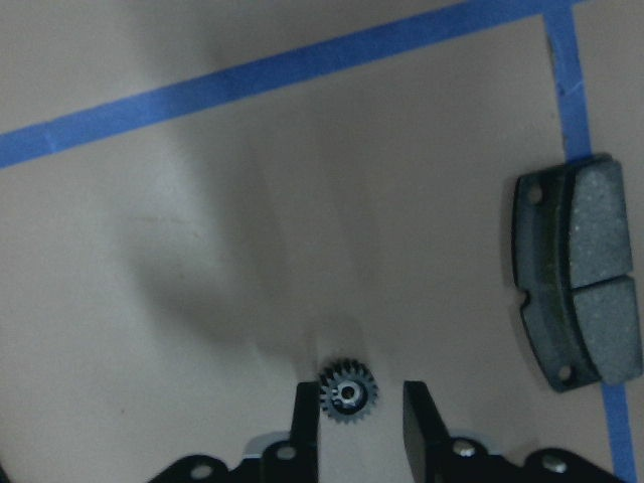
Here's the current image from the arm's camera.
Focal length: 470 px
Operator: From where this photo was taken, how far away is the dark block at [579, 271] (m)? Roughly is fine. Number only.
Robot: 0.17
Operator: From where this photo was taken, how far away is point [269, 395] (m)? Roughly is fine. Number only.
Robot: 0.18
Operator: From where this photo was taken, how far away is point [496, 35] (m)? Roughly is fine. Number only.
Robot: 0.16
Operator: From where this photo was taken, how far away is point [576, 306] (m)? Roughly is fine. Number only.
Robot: 0.17
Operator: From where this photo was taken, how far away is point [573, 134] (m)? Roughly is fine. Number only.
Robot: 0.17
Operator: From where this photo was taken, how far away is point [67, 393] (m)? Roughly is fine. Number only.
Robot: 0.17
